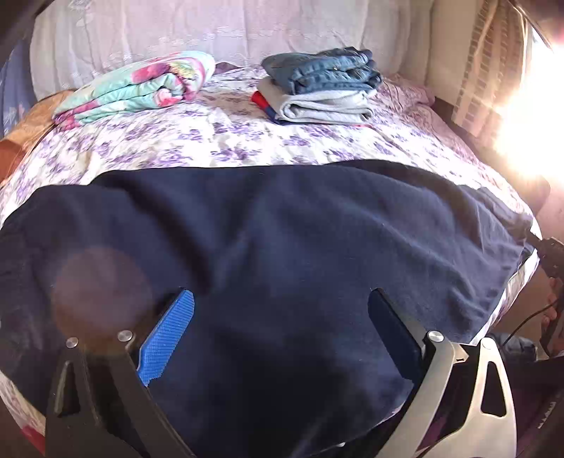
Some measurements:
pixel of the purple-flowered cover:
(219, 140)
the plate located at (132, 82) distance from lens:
Plate not visible
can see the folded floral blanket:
Yes
